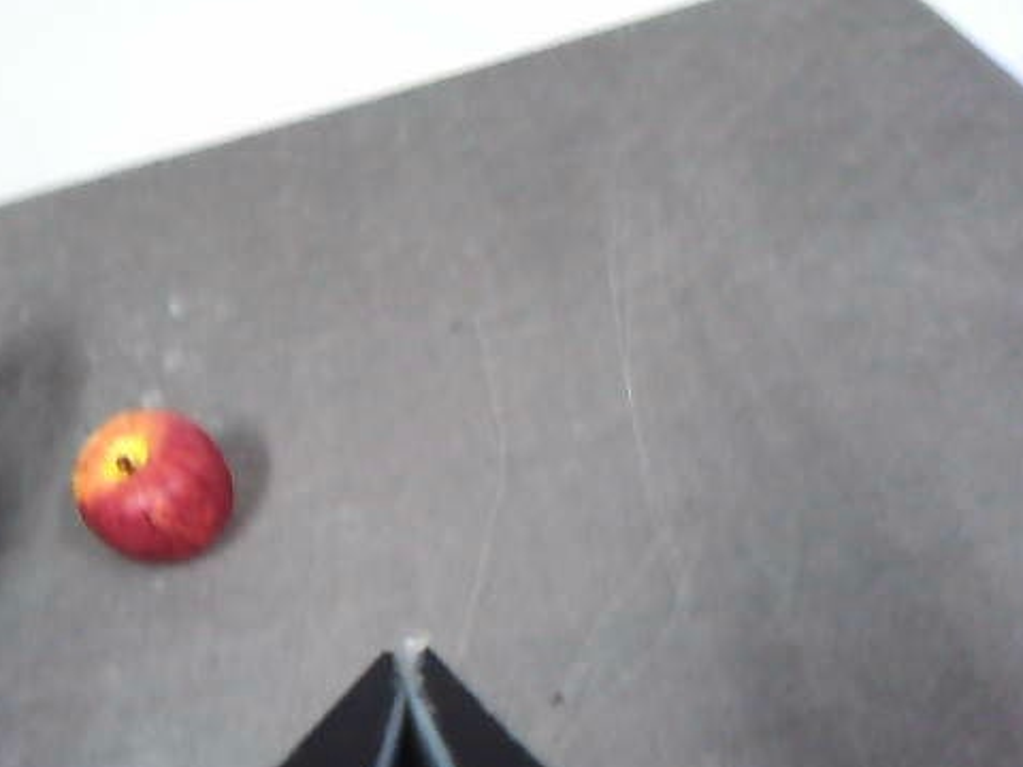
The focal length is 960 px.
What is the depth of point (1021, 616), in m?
0.386
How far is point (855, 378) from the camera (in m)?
0.476
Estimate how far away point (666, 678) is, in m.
0.400
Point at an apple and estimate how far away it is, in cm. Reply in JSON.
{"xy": [150, 476], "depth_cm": 44.6}
